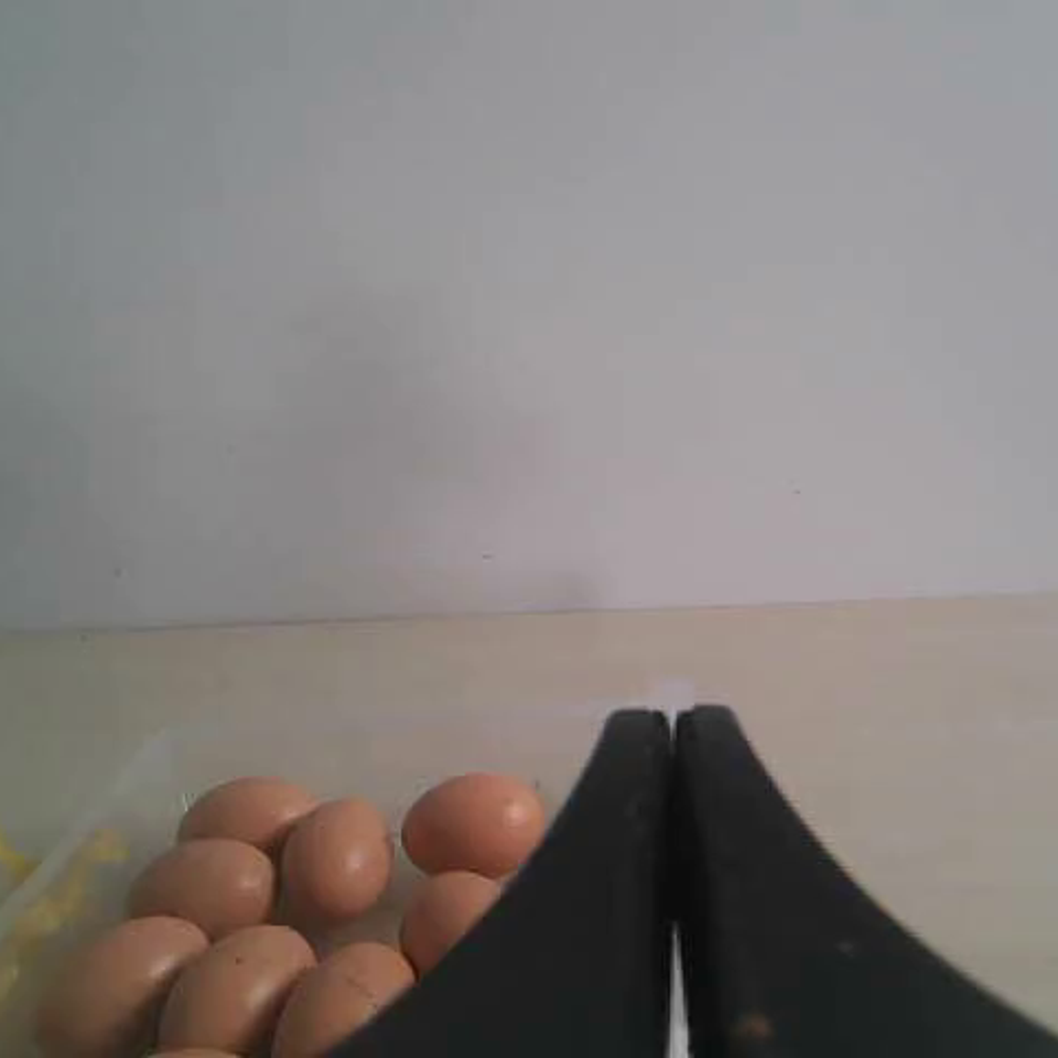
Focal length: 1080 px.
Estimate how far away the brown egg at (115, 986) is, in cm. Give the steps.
Physical span ≈ 3.4 cm
Endpoints: (71, 959), (157, 1012)
Span in the image = sqrt((157 - 71)^2 + (1012 - 959)^2) = 101 px
Distance from the camera = focal length * physical span / span in the image = 1080 * 3.4 / 101 = 36.4 cm
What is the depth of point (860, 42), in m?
0.588
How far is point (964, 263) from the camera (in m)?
0.636
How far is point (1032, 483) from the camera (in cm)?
69.1
